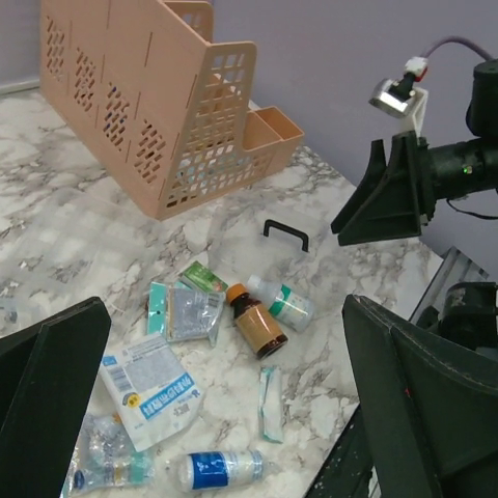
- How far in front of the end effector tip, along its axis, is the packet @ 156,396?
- 7.7 centimeters along the approach axis.
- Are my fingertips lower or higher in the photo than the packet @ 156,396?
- In the photo, the fingertips appear higher than the packet @ 156,396.
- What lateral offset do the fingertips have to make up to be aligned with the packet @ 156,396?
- That's 8.4 centimeters to the left.
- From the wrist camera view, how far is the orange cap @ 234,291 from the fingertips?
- The fingertips are 38.9 centimeters from the orange cap @ 234,291.
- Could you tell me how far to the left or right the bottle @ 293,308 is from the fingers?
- 7.5 centimeters to the right, approximately.
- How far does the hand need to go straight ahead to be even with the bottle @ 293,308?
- It's 21.5 centimeters.
